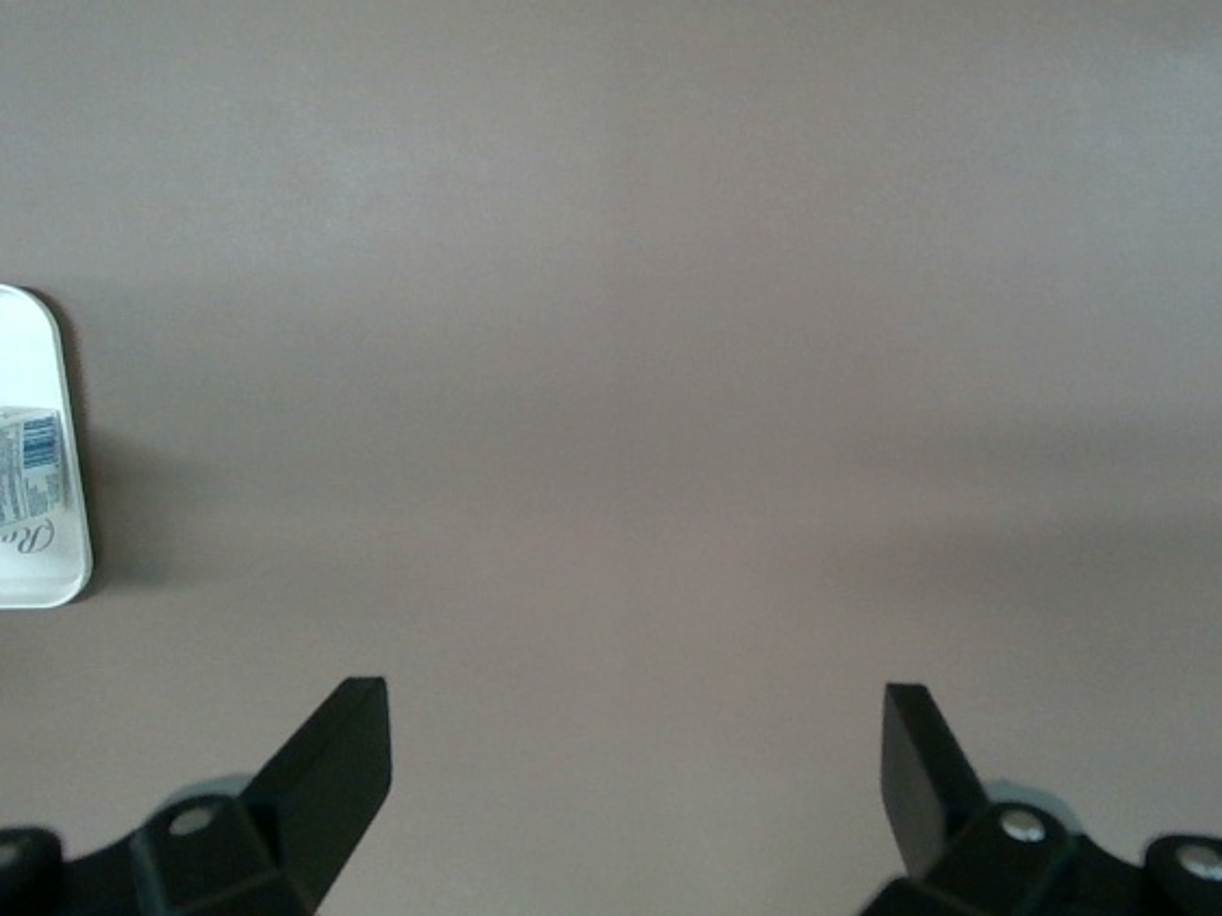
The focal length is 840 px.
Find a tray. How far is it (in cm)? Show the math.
Location: (55, 363)
Opposite edges: (46, 304), (46, 608)
Span in pixels = 608 − 304 = 304 px
Actual span ≈ 20.9 cm
Distance from the camera = focal length × actual span / span in pixels = 840 × 20.9 / 304 = 57.8 cm
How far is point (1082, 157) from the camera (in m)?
0.516
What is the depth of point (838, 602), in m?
0.561
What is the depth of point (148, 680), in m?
0.585
